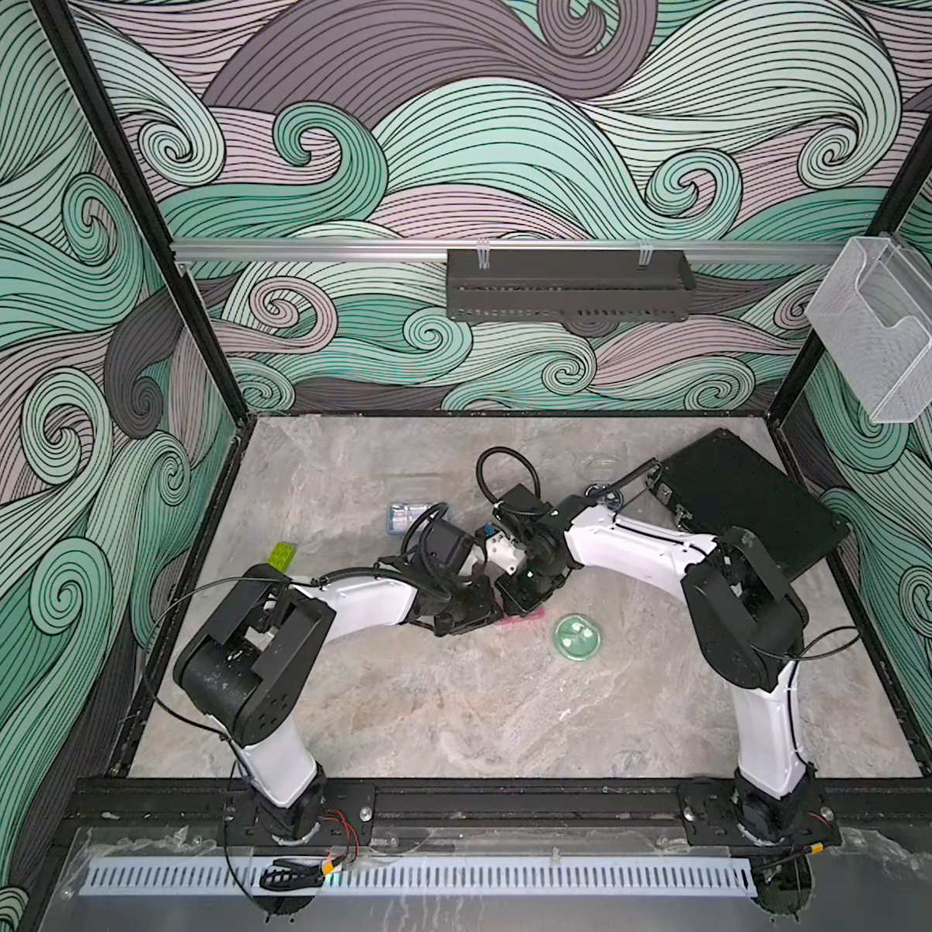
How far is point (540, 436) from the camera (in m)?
1.203
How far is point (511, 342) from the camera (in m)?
1.145
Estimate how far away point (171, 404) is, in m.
1.021
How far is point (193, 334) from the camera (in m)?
1.086
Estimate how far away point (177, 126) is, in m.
0.836
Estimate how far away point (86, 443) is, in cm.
80.9
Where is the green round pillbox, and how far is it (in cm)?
(578, 638), 89.9 cm
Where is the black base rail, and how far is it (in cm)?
(88, 804), 76.7 cm
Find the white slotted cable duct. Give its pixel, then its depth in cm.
(678, 876), 71.0 cm
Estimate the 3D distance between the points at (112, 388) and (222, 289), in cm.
29.1
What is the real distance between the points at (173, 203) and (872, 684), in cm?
134.4
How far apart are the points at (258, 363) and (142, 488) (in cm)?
36.4
